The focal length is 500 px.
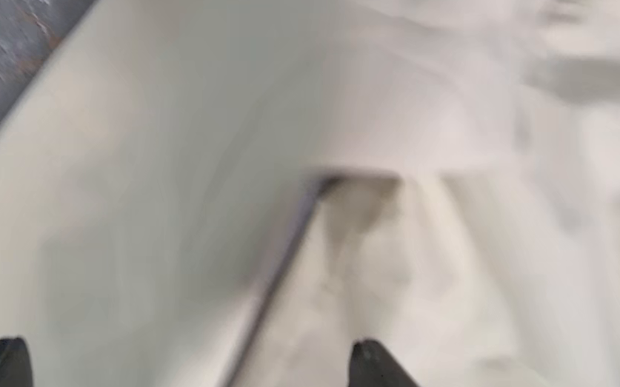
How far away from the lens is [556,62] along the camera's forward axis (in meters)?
0.222

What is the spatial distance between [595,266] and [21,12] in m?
0.264

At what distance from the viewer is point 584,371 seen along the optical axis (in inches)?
10.64

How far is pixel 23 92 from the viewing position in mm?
193

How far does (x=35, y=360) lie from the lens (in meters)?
0.210

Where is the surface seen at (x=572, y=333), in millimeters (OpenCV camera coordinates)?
(106, 51, 262)

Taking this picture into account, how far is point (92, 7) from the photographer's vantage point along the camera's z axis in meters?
0.198

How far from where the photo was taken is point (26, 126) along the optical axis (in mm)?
192

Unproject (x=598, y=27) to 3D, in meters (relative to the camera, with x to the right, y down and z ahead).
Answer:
(0.109, -0.063, 0.219)

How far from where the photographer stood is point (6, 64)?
0.188 meters

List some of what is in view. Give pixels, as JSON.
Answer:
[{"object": "cream cloth", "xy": [429, 44]}]

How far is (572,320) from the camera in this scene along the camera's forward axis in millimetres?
260
